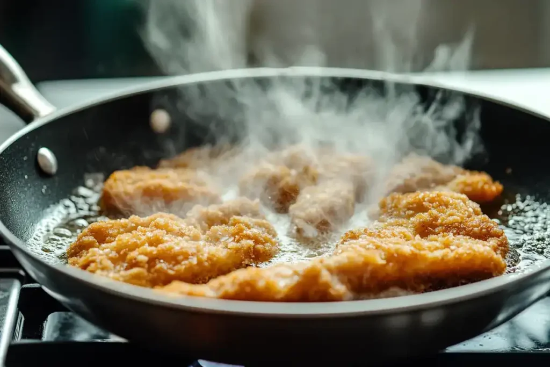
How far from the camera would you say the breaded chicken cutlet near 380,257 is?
364 millimetres
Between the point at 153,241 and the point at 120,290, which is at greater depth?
the point at 153,241
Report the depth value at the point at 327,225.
452 millimetres
